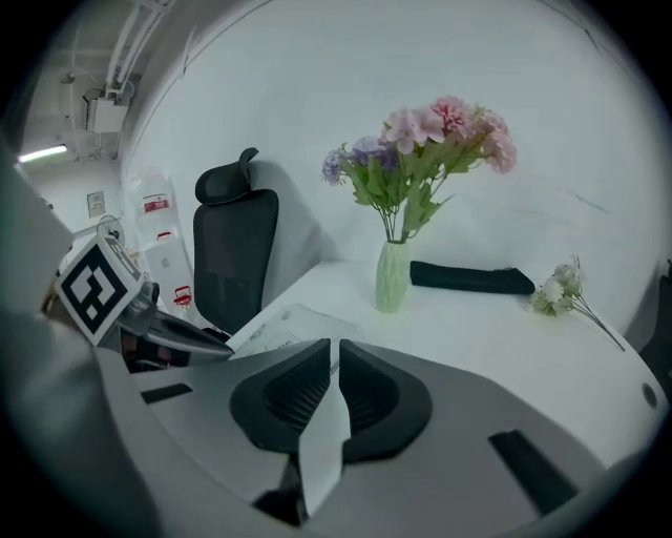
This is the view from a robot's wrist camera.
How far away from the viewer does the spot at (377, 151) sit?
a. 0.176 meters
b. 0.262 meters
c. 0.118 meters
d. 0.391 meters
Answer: a
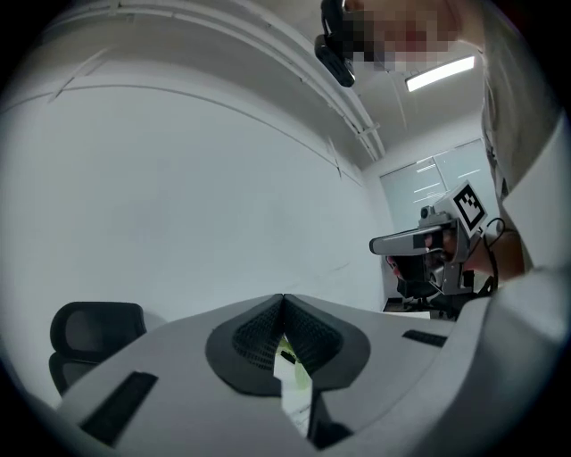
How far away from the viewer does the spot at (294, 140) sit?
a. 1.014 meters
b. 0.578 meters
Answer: a
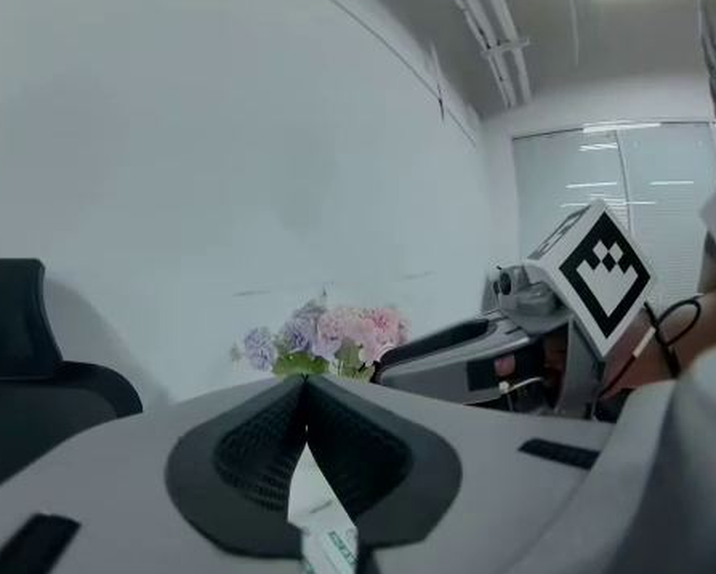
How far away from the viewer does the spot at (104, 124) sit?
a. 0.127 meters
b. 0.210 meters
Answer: b
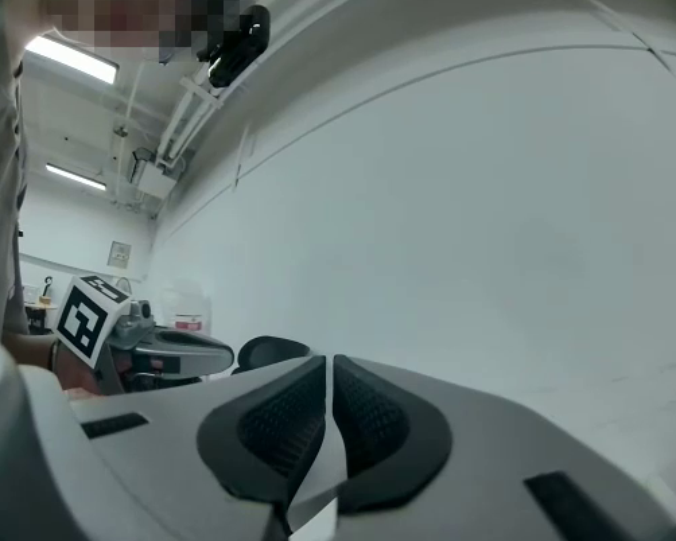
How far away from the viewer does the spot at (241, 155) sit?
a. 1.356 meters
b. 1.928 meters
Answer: a
